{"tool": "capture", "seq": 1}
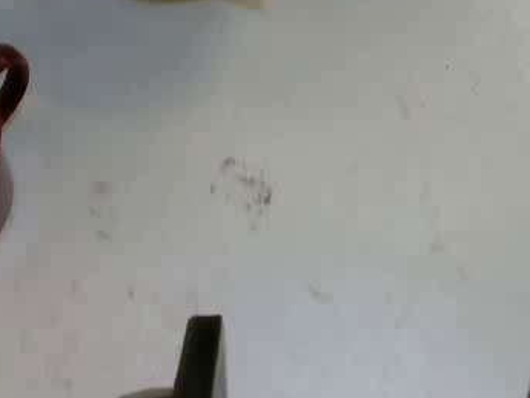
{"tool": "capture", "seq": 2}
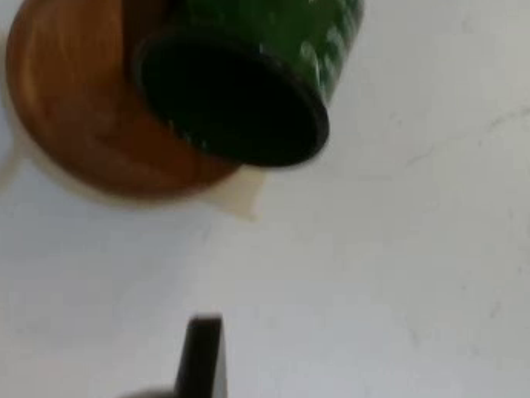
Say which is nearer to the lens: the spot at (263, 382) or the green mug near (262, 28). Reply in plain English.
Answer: Comparing how far the spot at (263, 382) and the green mug near (262, 28) are from the camera, the nearer is the green mug near (262, 28).
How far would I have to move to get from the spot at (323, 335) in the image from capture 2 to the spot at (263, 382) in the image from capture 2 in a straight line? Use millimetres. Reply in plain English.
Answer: Straight-line distance, the spot at (323, 335) in the image from capture 2 to the spot at (263, 382) in the image from capture 2: 39 mm.
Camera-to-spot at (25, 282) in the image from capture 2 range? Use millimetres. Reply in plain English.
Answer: Along the camera's viewing axis, the spot at (25, 282) in the image from capture 2 is 462 mm out.
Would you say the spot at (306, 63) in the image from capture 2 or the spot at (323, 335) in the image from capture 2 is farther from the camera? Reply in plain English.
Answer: When the spot at (306, 63) in the image from capture 2 and the spot at (323, 335) in the image from capture 2 are compared by camera distance, the farther is the spot at (323, 335) in the image from capture 2.
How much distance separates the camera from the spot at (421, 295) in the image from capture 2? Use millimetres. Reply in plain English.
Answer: The spot at (421, 295) in the image from capture 2 sits 484 mm from the camera.
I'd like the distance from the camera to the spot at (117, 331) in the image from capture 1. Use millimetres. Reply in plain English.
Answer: As far as I can tell, the spot at (117, 331) in the image from capture 1 is 490 mm from the camera.
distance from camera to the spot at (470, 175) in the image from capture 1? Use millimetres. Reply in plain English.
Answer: From where the picture was taken, the spot at (470, 175) in the image from capture 1 is about 538 mm away.
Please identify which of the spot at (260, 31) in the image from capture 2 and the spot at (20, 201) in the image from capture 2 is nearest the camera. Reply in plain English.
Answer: The spot at (260, 31) in the image from capture 2 and the spot at (20, 201) in the image from capture 2 differ in depth, and the closer of them is the spot at (260, 31) in the image from capture 2.
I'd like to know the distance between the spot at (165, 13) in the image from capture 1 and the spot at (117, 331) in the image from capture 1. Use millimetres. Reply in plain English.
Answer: The actual distance between the spot at (165, 13) in the image from capture 1 and the spot at (117, 331) in the image from capture 1 is close to 190 mm.
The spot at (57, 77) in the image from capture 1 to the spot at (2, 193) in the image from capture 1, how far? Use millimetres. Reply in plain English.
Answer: The spot at (2, 193) in the image from capture 1 lies at a distance from the spot at (57, 77) in the image from capture 1 of about 90 mm.
